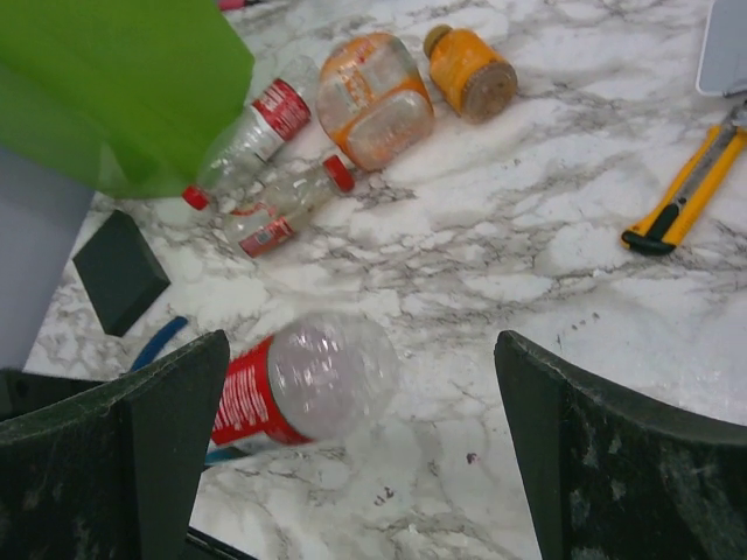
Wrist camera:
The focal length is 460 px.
Prompt: I want to know how far the gold cap is from the camera.
Response: roughly 48.3 cm

Prompt: Could you estimate how far the orange bottle at pixel (x=479, y=82) is from the camera?
Response: roughly 42.9 cm

Prompt: Is the red label at pixel (x=281, y=105) more than 10 cm wide, edge to edge?
Response: no

Prompt: I want to know how far the red label at pixel (x=281, y=105) is from the camera.
Response: roughly 53.3 cm

